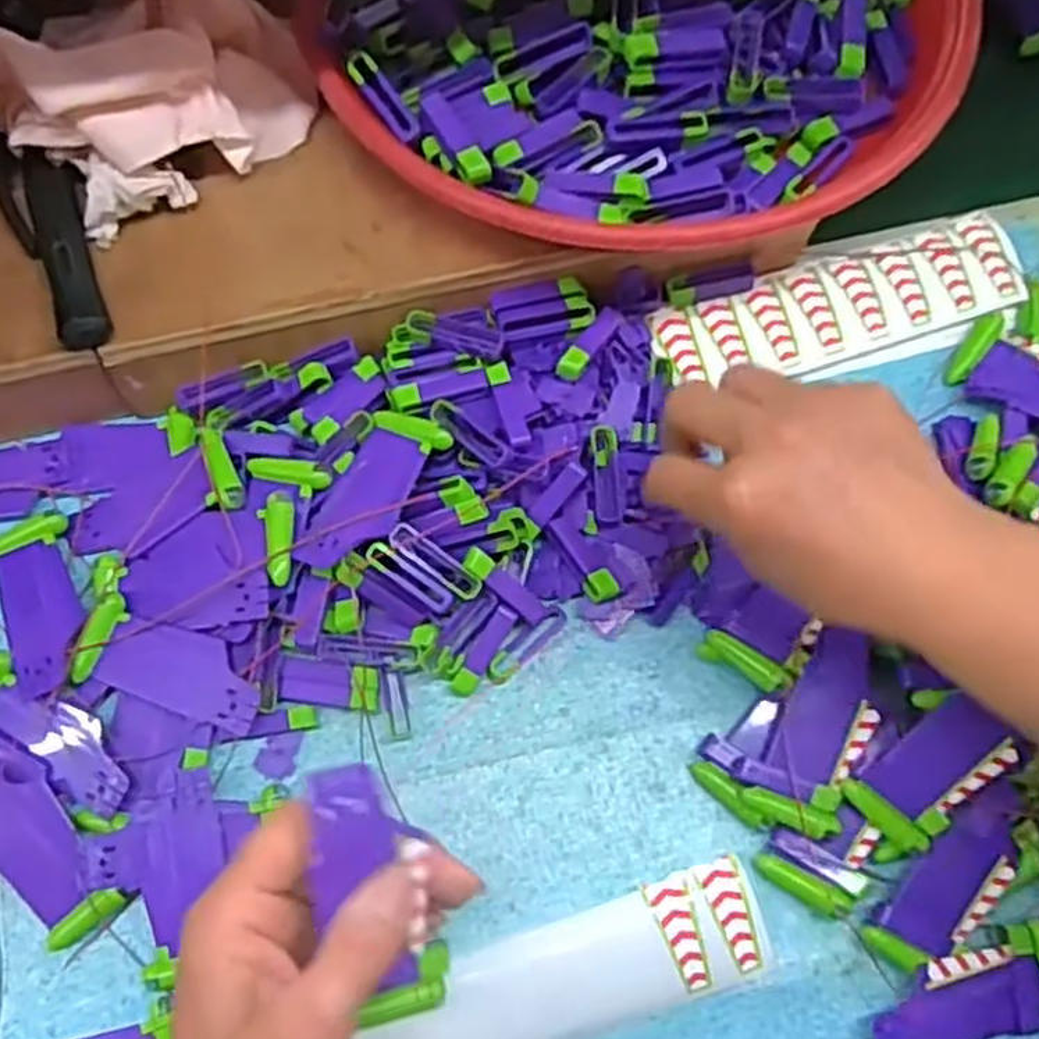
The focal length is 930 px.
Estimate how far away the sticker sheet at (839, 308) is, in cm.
47.7
